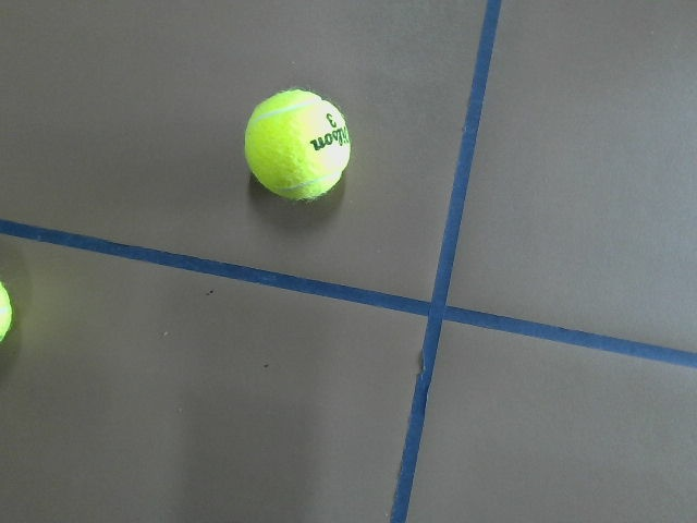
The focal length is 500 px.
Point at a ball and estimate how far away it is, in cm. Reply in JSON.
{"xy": [296, 135], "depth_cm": 29.8}
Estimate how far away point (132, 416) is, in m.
0.353
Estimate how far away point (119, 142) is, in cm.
36.6
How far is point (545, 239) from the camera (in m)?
0.356
